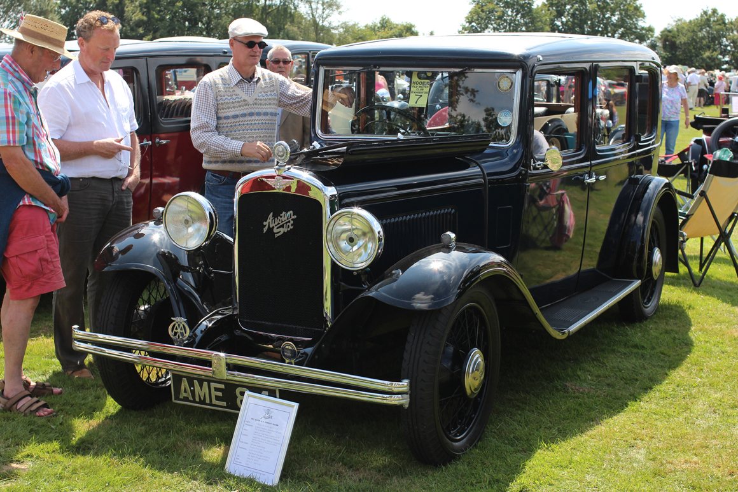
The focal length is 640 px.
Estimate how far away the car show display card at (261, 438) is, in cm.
253.1
